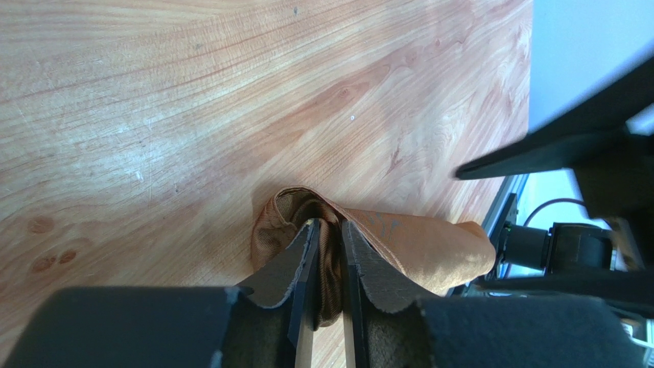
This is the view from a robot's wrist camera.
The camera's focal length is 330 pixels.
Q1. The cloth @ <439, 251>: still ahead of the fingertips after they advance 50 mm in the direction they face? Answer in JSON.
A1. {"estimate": false}

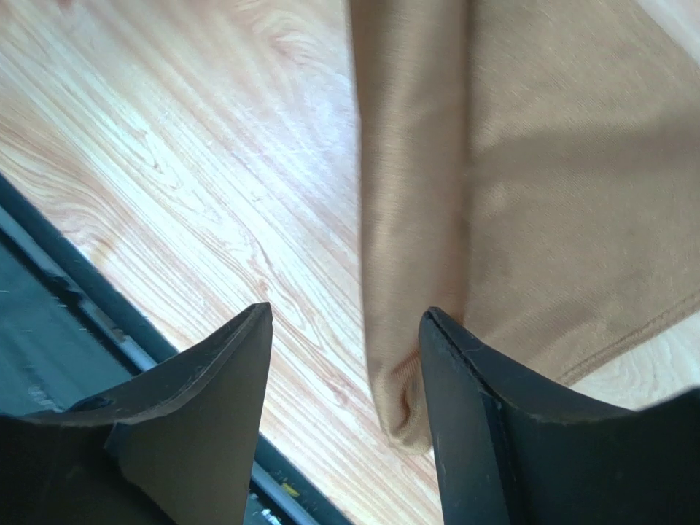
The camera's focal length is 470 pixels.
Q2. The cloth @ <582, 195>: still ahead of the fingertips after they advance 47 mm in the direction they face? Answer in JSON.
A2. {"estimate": true}

